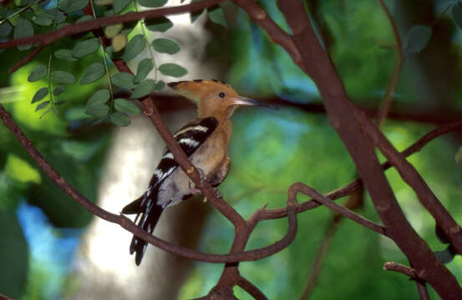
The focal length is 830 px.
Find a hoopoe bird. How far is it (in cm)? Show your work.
Location: (195, 147)
Opposite edges: (132, 252), (229, 86)
Size in pixels = √((229 − 132)² + (252 − 86)²) = 192 px
True size ≈ 22.0 cm
Distance from the camera = focal length × true size / size in pixels = 830 × 22.0 / 192 = 95.1 cm
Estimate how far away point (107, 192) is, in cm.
113.1
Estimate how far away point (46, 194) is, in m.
1.127
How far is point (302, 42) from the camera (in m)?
0.603
